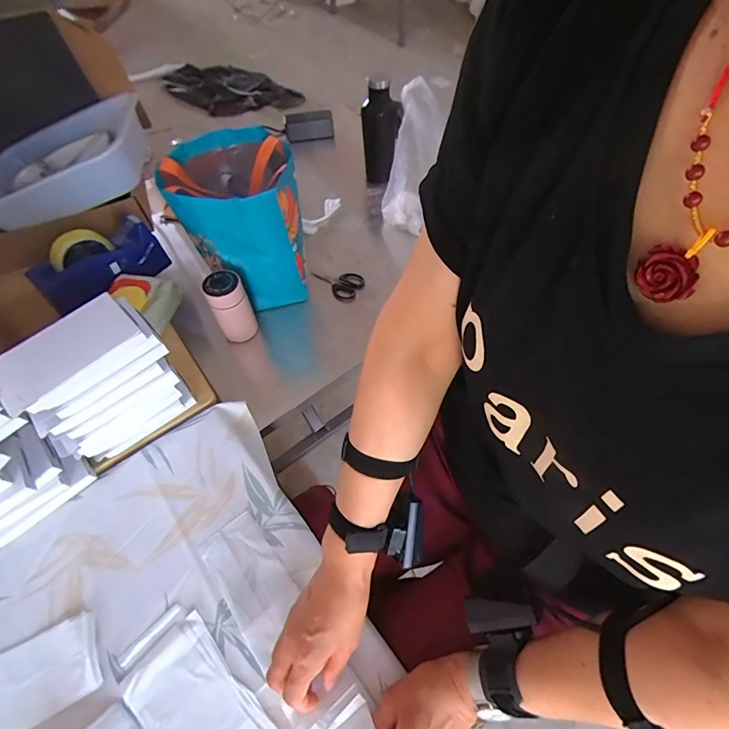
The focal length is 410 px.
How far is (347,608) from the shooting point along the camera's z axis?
15.62 inches

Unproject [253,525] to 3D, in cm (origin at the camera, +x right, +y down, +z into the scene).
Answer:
(-14.5, 21.1, 53.3)

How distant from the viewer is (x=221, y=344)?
87.1cm

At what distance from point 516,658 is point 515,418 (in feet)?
0.779

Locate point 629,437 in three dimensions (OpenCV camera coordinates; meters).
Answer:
(0.135, 0.037, 0.207)

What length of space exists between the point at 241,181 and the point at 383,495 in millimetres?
656

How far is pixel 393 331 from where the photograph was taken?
1.186 feet

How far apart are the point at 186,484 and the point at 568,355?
0.528 metres

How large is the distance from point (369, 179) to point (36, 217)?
27.73 inches

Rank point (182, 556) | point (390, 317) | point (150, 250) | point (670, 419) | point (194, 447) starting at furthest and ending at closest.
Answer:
1. point (150, 250)
2. point (194, 447)
3. point (182, 556)
4. point (390, 317)
5. point (670, 419)

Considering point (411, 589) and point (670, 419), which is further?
point (411, 589)

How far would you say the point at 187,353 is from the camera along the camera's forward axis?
691 mm

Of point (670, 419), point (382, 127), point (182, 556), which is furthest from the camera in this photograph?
point (382, 127)

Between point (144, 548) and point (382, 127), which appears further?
point (382, 127)

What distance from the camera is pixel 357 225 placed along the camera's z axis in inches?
38.41

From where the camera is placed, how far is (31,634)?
18.94 inches

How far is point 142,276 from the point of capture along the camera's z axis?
0.744 m

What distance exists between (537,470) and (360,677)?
1.040 ft

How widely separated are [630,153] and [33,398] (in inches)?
22.19

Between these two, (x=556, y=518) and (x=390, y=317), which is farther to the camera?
(x=390, y=317)

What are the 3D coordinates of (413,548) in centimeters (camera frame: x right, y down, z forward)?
(5.0, 18.7, 41.4)

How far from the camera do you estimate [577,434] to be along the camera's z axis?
239 mm

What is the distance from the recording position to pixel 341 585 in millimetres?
397
